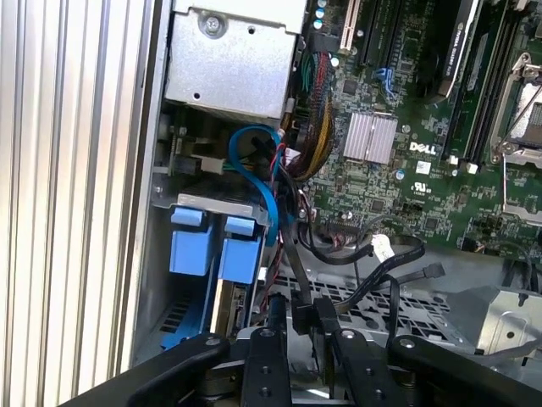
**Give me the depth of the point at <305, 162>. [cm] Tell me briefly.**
The point at <305, 162> lies at roughly 25.7 centimeters from the camera.

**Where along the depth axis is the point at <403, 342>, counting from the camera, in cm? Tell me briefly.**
The range from the camera to the point at <403, 342> is 10.7 centimeters.

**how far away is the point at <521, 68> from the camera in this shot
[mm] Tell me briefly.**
The camera is separated from the point at <521, 68> by 305 millimeters.

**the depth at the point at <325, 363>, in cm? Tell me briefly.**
The distance between the lens and the point at <325, 363> is 11.9 centimeters.

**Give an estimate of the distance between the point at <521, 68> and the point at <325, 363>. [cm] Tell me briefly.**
The point at <521, 68> and the point at <325, 363> are 33.5 centimeters apart.

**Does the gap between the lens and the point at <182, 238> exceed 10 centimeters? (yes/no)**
yes

